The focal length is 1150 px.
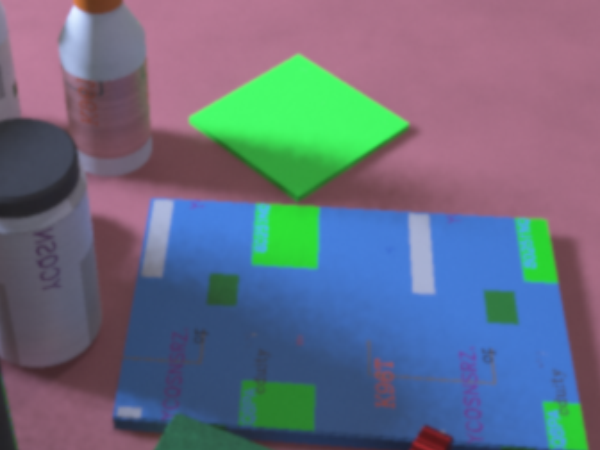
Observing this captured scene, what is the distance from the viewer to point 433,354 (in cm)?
63.5

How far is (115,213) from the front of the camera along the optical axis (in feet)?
2.339

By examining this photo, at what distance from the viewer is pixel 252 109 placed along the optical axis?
2.563 feet

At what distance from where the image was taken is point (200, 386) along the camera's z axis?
2.005ft

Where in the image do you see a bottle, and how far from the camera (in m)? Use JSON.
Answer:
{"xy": [106, 75], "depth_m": 0.678}

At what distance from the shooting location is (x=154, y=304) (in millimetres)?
649

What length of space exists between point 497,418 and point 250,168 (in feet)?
0.769

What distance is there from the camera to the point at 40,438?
1.952 ft

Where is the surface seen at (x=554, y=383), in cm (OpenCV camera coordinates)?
(13.2, 8.2, 62.6)

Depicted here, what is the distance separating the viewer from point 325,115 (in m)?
0.780

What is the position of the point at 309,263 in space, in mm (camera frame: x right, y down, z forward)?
(5, 22, 677)

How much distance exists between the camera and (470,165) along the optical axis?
75.9 centimetres

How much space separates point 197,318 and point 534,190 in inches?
9.45
